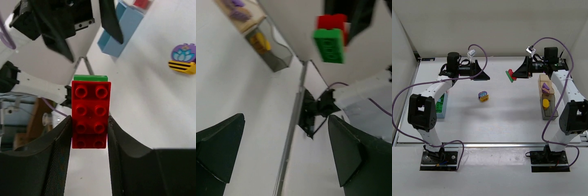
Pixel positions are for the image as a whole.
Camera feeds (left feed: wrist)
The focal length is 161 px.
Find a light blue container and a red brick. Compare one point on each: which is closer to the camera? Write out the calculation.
Light blue container: pixel (126, 28), depth ~ 53.6 cm
Red brick: pixel (90, 114), depth ~ 13.5 cm
Compare the depths: 13.5 < 53.6
Closer to the camera: red brick
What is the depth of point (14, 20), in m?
0.329
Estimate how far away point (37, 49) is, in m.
0.845
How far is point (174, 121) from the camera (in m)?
0.382
